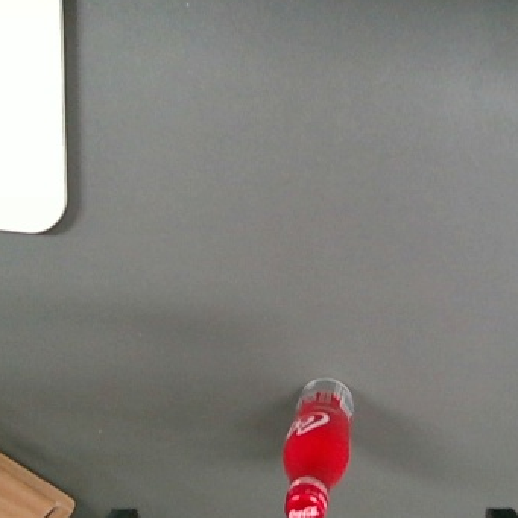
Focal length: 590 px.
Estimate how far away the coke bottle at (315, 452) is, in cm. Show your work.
Actual span ≈ 5.1 cm
Endpoints: (284, 445), (349, 461)
Span in pixels = √((349 - 284)² + (461 - 445)²) = 67 px
Distance from the camera = focal length · actual span / span in pixels = 590 · 5.1 / 67 = 44.9 cm
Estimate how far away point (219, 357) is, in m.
0.556
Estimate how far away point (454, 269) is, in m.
0.526
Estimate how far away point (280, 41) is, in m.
0.486
